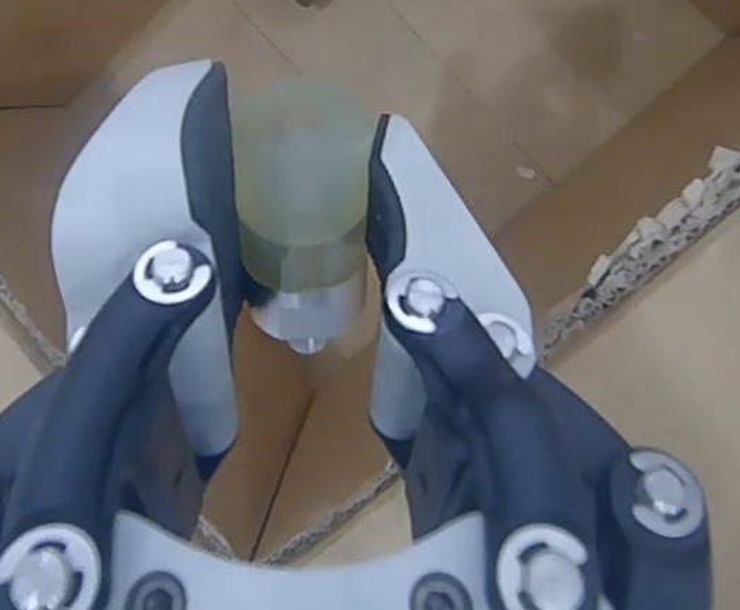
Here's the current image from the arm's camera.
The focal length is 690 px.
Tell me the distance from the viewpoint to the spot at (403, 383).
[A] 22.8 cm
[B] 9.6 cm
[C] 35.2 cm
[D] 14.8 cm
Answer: [B]
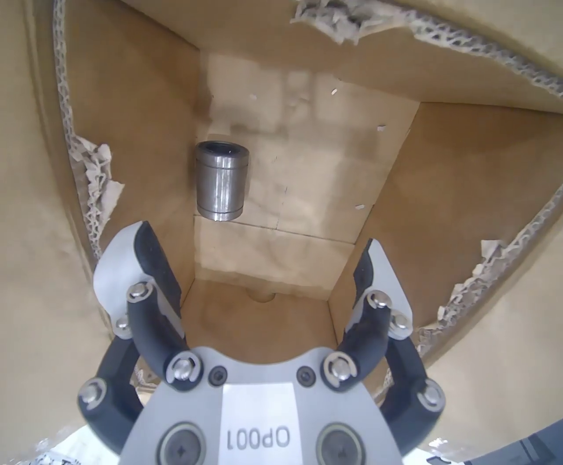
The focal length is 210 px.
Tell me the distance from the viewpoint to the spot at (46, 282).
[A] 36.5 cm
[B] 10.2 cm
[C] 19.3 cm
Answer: [B]
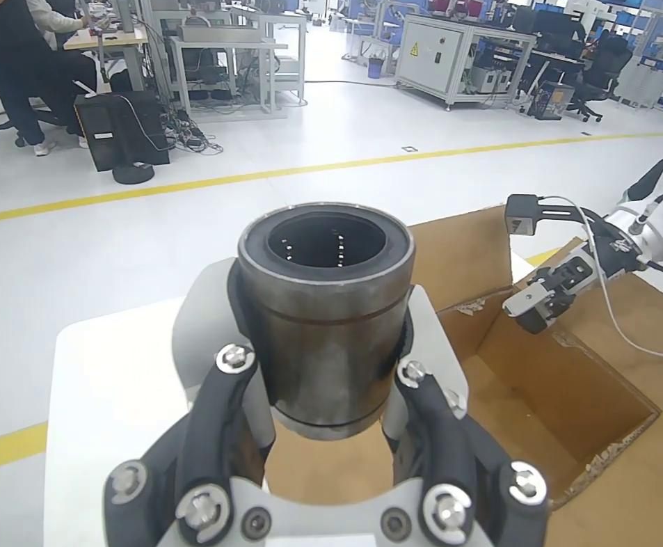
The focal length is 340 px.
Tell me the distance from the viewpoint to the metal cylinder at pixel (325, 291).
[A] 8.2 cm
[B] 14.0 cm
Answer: [A]
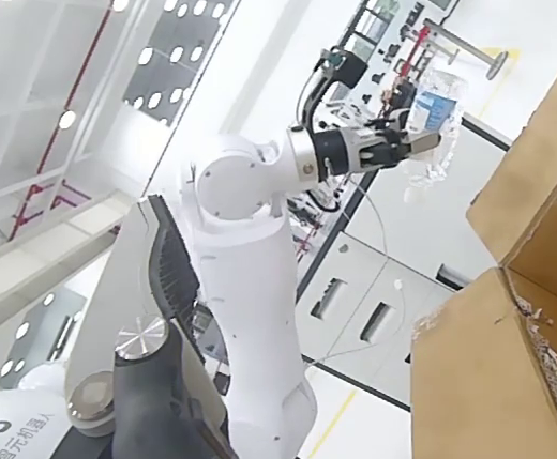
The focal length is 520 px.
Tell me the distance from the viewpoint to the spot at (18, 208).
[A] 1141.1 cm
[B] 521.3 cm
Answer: [B]
